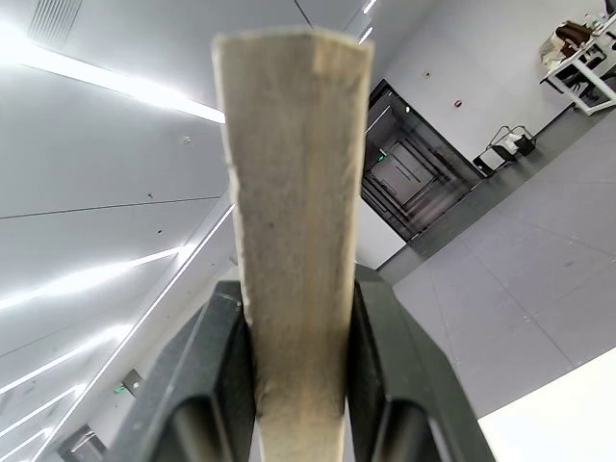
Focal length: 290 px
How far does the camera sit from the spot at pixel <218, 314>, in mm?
66 millimeters.
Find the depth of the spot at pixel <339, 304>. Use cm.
6.5 centimeters.
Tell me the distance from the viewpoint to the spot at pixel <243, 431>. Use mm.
67 millimeters.
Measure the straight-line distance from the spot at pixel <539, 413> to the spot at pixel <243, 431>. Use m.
0.393 meters.
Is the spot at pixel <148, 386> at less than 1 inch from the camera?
No.
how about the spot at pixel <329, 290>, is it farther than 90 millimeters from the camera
No.
